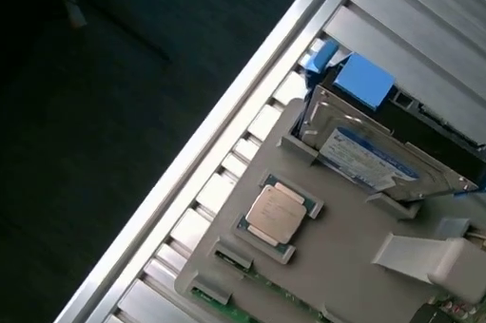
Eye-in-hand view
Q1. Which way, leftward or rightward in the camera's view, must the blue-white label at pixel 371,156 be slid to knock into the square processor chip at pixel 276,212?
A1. leftward

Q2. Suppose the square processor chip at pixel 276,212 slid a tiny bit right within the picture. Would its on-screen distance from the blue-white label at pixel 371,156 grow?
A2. no

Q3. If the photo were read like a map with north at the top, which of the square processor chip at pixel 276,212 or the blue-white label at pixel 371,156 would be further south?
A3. the square processor chip

